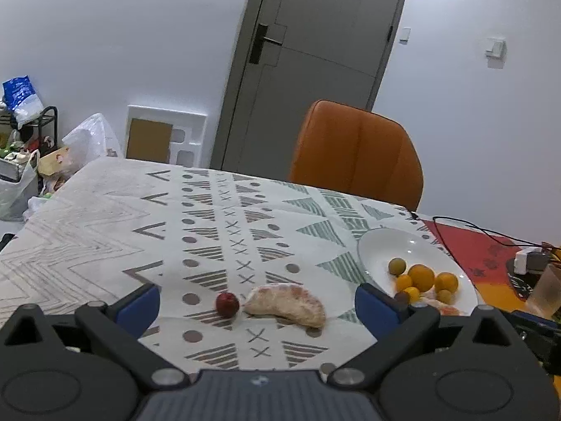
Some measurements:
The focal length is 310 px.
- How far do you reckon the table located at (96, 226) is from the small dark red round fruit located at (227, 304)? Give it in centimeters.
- 20.1 cm
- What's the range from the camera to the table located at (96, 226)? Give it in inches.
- 14.1 in
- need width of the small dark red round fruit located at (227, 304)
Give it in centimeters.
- 2.5 cm
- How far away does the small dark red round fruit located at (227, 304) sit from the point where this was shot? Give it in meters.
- 0.293 m
